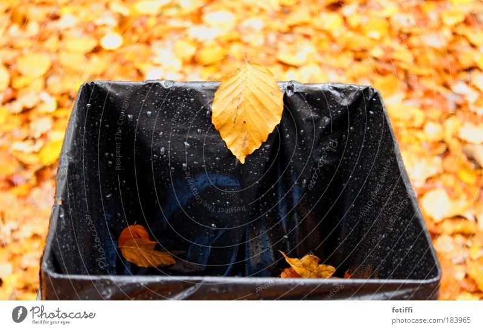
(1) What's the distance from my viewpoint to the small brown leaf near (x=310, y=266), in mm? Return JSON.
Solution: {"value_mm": 677}
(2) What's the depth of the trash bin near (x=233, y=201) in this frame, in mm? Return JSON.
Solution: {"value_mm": 683}
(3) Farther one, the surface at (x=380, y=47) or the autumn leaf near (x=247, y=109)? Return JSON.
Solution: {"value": "surface at (x=380, y=47)"}
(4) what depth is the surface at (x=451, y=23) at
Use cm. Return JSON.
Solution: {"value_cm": 80.7}
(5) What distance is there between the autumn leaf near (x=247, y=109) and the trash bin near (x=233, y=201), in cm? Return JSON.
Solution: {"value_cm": 9.1}
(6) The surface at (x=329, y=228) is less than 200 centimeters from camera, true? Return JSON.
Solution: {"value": true}
